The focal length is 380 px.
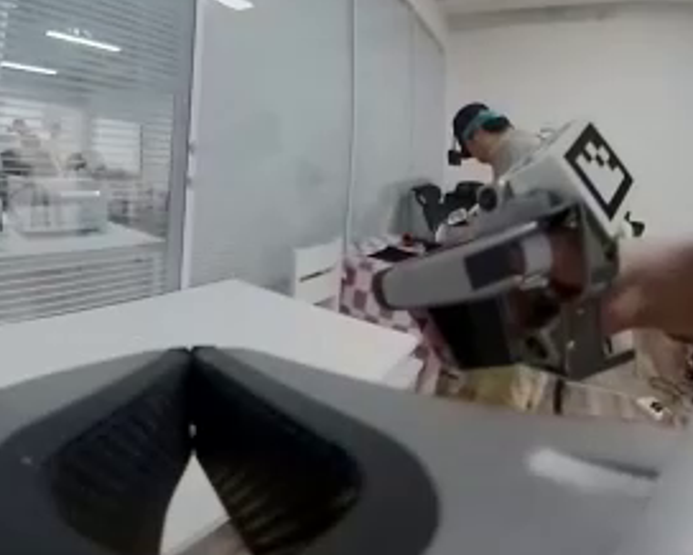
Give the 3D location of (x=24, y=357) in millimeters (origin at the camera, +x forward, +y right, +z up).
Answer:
(532, -537, -183)

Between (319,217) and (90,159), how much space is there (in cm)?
112.2

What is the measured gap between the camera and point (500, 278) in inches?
9.37

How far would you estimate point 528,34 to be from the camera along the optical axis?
10.636 feet

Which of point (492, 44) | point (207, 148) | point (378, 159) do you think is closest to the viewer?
point (207, 148)

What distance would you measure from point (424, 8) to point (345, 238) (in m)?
2.107

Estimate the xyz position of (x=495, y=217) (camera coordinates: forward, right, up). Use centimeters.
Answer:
(29.1, 10.7, 3.8)

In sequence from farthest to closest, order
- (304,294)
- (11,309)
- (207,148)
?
(304,294) > (207,148) > (11,309)

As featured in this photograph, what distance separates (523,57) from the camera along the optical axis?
130.45 inches

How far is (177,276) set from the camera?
1052 mm

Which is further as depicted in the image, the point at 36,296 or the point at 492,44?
the point at 492,44

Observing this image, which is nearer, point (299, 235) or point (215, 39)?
point (215, 39)

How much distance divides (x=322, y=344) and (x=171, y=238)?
496mm

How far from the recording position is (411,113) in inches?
106.41

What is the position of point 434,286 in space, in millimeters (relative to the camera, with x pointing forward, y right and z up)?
(241, 50, -6)

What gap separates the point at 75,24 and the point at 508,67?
377.6 cm

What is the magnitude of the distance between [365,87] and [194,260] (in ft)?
4.587

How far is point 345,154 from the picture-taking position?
1852 millimetres

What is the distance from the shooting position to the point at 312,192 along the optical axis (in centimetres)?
163.0

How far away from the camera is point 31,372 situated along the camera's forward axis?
1.653ft

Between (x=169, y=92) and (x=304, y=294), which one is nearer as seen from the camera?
(x=169, y=92)

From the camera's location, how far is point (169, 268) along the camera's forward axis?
1018 millimetres

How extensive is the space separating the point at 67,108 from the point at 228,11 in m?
0.637
